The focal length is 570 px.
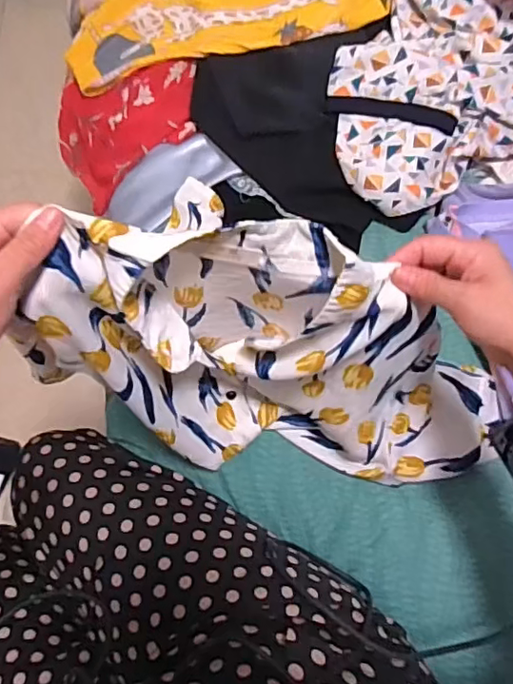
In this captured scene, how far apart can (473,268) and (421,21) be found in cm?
42.9

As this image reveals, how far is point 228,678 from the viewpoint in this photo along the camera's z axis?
16.20 inches

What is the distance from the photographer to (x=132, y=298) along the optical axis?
39.3cm

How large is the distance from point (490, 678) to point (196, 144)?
2.144 feet

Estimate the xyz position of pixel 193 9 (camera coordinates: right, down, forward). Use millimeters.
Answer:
(-82, -426, 704)

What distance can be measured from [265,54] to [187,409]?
1.498ft

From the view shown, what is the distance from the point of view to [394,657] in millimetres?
450

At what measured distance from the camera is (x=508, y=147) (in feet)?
2.161

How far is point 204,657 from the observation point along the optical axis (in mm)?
434

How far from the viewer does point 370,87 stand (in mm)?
647

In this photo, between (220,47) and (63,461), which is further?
(220,47)

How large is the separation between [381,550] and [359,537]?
24 mm

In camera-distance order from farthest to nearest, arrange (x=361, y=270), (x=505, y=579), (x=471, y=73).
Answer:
(x=471, y=73) → (x=505, y=579) → (x=361, y=270)

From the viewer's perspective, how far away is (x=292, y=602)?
19.34 inches

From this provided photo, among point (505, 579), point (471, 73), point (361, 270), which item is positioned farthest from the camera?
point (471, 73)

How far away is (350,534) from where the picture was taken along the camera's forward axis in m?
0.573

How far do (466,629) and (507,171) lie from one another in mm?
508

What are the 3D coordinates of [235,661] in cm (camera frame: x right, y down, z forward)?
(-1.7, 23.3, 42.5)

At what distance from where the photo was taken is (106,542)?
0.524 meters

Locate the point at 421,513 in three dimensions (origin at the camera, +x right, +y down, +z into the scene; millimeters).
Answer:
(162, 170, 580)

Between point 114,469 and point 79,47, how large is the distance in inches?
21.91

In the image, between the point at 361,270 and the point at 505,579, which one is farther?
the point at 505,579
